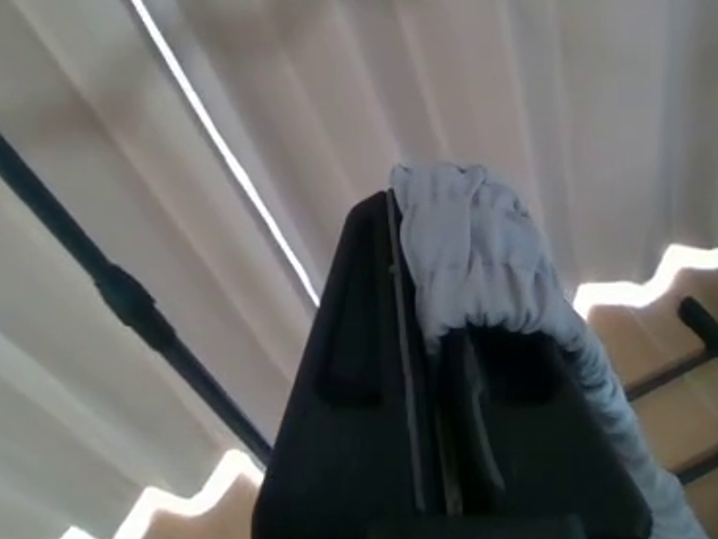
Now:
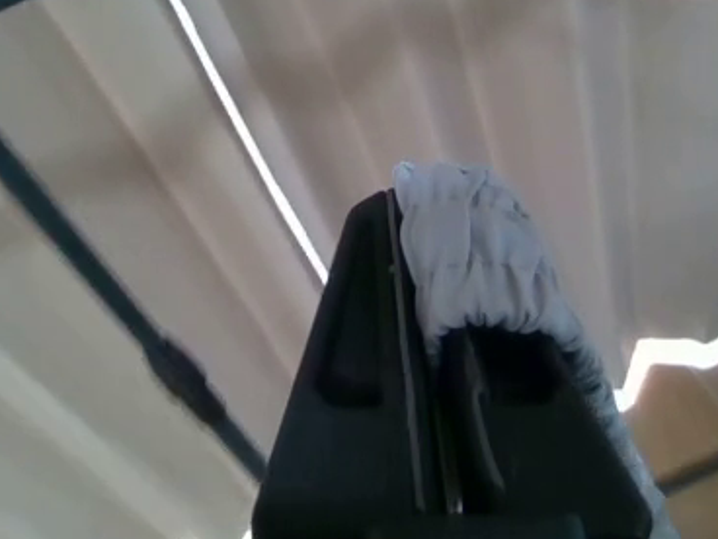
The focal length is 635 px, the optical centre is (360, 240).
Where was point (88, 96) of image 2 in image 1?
[32, 49]
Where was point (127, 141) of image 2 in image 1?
[73, 93]
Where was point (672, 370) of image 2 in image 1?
[610, 309]
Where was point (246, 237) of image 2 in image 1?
[194, 184]
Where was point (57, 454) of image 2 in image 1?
[23, 401]
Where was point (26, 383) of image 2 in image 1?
out of view
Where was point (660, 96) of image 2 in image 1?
[580, 42]
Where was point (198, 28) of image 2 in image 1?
out of view
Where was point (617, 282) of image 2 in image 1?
[550, 221]
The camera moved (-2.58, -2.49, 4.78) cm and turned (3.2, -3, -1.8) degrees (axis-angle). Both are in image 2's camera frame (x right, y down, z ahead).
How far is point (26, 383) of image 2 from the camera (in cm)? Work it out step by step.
Match in image 1: out of view, so can't triangulate
Depth by eye: about 74.3 cm
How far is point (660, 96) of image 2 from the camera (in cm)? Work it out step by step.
Match in image 1: (580, 42)
Lens distortion: small
Corrected for the turn = (580, 42) rotated by (-3.2, 3, 1.8) degrees = (620, 84)
Disparity in x = 620 - 660 = -40 px
Pixels from centre = 620 - 360 = 260 px
Depth = (focal length * move right - pixels from centre * move ahead) / disparity = (635 * (-2.58) - 260 * 4.78) / (-40) = (-1638.3 - 1242.8) / (-40) = -2881.1 / (-40) = 72.0 cm
